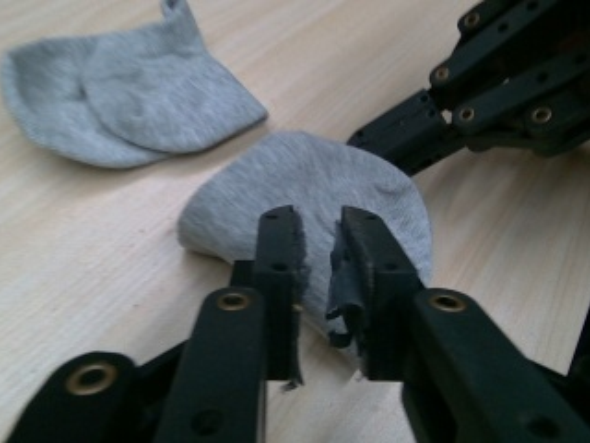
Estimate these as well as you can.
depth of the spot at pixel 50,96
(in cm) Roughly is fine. 16
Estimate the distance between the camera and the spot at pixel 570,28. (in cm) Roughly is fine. 14
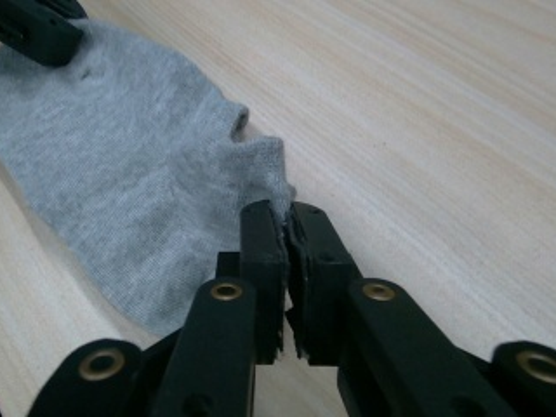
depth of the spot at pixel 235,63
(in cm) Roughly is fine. 17
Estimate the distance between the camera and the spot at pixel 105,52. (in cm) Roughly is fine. 16
